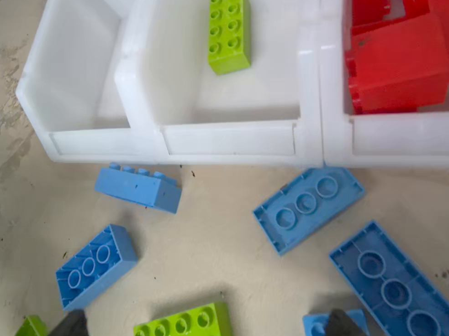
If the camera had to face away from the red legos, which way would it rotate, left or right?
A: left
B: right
A
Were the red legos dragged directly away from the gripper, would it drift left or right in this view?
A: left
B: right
B
